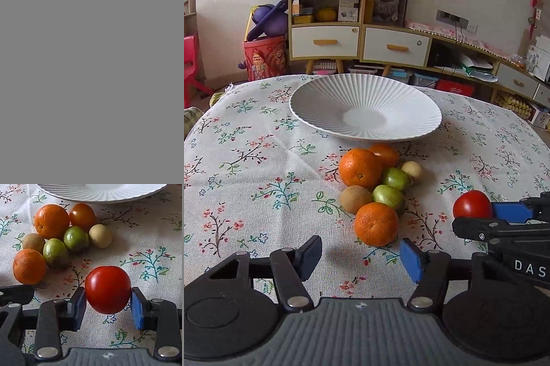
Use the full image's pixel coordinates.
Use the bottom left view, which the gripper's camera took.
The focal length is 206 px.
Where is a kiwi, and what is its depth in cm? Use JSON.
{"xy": [34, 242], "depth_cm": 20.8}
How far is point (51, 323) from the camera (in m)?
0.074
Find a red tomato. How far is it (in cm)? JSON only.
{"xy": [108, 289], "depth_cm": 13.0}
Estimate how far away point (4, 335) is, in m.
0.060
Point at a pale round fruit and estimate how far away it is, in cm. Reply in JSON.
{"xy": [100, 236], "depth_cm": 21.3}
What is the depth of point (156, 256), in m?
0.211
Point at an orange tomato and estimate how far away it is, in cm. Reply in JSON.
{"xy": [82, 216], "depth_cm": 22.6}
